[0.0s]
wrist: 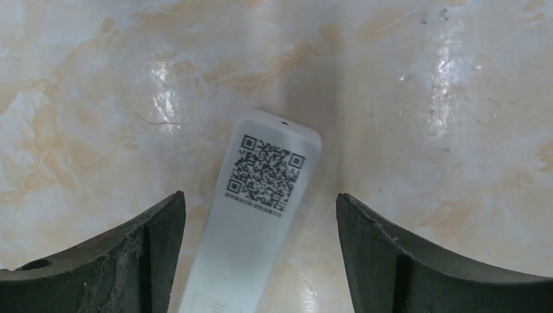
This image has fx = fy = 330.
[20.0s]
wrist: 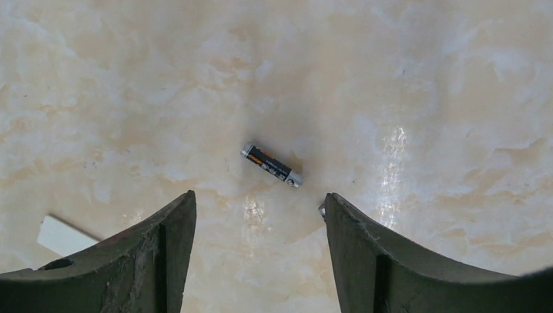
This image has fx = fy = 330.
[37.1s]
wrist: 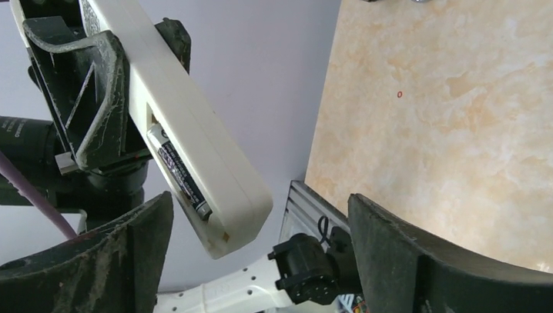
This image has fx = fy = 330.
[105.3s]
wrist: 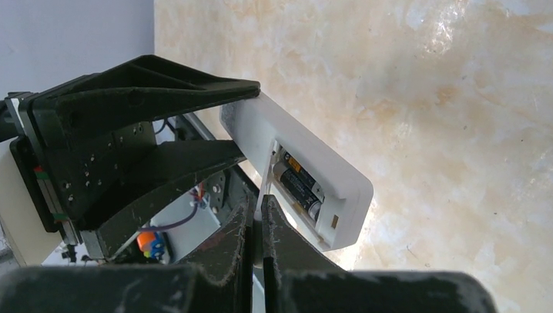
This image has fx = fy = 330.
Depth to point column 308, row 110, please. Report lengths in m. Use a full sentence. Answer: Looking through the camera, point column 308, row 110 is about 0.321 m away.
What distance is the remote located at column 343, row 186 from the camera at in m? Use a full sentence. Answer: The remote located at column 343, row 186 sits 0.139 m from the camera.
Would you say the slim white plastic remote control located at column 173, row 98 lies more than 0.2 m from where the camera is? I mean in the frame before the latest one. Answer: No
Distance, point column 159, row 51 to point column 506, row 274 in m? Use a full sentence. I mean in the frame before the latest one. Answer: Point column 159, row 51 and point column 506, row 274 sit about 0.132 m from each other.
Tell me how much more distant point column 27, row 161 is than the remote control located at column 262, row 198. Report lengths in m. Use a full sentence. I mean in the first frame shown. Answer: The depth gap between the remote control located at column 262, row 198 and the farther point column 27, row 161 is 0.031 m.
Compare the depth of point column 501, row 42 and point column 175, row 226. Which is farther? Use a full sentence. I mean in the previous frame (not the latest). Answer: As for point column 501, row 42 and point column 175, row 226, the farther away is point column 175, row 226.
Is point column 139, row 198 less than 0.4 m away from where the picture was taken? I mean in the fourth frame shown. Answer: Yes
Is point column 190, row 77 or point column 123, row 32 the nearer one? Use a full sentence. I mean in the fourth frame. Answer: Between point column 190, row 77 and point column 123, row 32, the one that comes first in depth is point column 190, row 77.
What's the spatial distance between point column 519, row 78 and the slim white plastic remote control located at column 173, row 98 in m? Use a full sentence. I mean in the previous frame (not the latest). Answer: Point column 519, row 78 and the slim white plastic remote control located at column 173, row 98 sit about 0.364 m from each other.
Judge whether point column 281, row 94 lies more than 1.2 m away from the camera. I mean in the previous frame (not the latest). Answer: No
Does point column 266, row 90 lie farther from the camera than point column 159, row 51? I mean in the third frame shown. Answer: Yes
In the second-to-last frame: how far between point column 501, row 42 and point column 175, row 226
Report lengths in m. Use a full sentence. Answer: As the crow flies, point column 501, row 42 to point column 175, row 226 is 0.646 m.
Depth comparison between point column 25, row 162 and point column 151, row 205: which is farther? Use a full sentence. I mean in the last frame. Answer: Of the two, point column 25, row 162 and point column 151, row 205, the farther is point column 151, row 205.
